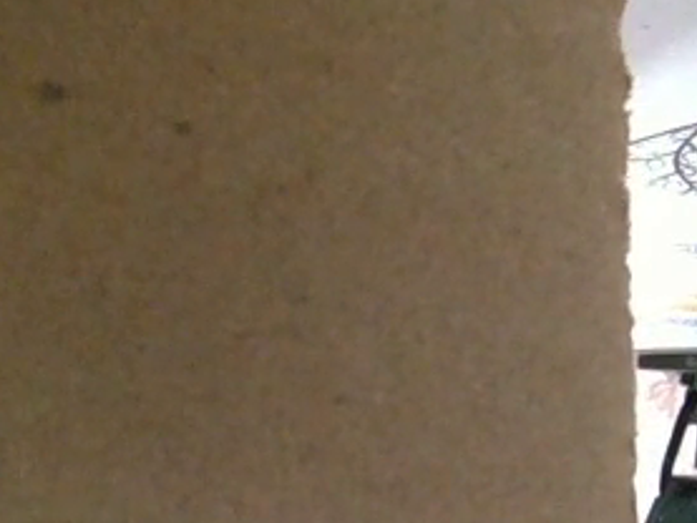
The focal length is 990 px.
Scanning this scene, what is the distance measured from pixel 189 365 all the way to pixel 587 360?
0.02 metres

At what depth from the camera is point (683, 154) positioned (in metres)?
0.12

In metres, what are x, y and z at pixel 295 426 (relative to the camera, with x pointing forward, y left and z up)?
(0.049, 0.003, -0.008)

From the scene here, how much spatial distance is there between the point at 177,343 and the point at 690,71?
0.06 meters

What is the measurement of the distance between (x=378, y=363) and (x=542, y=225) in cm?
1.1

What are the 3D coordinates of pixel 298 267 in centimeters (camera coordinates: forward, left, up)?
(5.0, 0.3, 0.0)

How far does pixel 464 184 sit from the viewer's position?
52mm

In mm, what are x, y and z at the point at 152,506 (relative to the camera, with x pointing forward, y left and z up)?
(47, 10, -12)

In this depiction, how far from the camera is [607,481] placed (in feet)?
0.17

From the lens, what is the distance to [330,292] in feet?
0.17

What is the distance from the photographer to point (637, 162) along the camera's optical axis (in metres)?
0.12

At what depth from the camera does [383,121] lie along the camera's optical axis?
0.05m

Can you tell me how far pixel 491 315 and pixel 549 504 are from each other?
1.1 cm

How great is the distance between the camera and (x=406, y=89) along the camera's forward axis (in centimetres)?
5.2

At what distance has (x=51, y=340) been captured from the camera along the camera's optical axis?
47 millimetres

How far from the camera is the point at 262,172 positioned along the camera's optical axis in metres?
0.05
